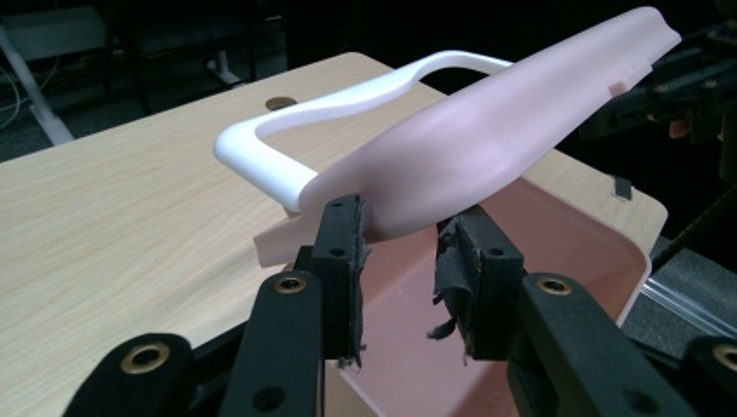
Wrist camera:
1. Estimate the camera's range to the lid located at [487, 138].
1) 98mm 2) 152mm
1)
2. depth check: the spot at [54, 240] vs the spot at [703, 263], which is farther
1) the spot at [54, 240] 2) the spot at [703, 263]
2)
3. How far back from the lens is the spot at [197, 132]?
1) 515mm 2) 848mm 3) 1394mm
1)
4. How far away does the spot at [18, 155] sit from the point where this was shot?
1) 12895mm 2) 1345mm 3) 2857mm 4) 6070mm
2)
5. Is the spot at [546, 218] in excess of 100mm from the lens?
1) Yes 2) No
1)
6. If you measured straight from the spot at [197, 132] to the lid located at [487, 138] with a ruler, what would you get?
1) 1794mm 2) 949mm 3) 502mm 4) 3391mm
3)
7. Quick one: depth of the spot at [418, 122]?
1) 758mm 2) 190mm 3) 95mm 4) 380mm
3)
